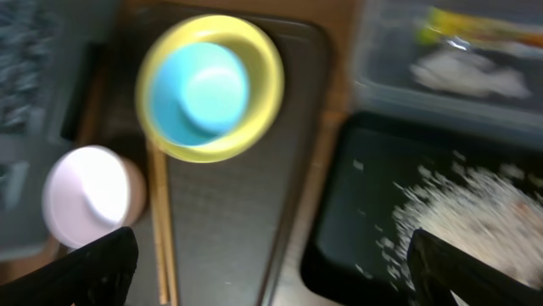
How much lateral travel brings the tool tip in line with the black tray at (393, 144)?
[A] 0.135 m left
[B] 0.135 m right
B
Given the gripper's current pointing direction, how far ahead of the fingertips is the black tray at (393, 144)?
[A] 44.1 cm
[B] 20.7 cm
B
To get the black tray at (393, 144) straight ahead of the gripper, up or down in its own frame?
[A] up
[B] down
B
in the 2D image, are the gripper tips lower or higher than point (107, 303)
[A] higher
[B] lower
A
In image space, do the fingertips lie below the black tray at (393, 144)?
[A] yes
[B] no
A
